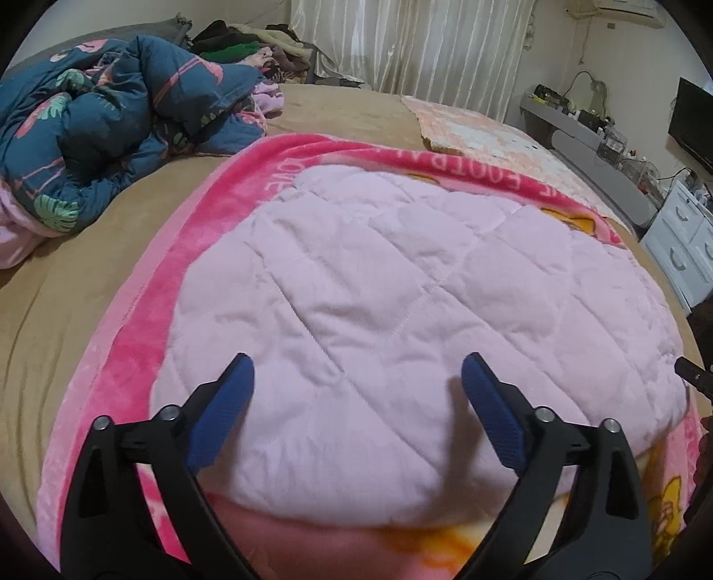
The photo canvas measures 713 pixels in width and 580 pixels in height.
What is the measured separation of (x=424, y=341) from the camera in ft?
0.414

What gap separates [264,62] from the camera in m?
1.243

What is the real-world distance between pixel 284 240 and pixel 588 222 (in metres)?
0.645

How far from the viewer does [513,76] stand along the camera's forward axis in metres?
1.664

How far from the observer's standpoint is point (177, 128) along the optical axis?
0.441m

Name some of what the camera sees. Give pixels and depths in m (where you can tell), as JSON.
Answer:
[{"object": "tan bed", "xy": [67, 267]}, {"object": "crumpled navy floral duvet", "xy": [111, 116]}, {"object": "bright pink fleece blanket", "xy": [147, 308], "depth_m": 0.223}]

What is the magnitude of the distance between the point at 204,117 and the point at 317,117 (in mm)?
377

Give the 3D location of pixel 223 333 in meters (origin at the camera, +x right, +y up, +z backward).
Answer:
(-0.067, -0.025, -0.126)

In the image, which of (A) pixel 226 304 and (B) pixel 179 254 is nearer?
(A) pixel 226 304

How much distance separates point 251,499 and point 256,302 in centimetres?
10.1

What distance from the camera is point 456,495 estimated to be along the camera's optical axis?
8.7 cm

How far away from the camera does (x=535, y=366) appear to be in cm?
11.4

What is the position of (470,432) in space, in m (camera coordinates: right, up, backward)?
(0.049, -0.064, -0.099)

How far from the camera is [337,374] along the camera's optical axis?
4.70 inches

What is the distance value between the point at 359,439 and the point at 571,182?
3.432 feet

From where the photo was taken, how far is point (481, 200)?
22.5 cm

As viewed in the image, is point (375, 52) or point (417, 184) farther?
point (375, 52)
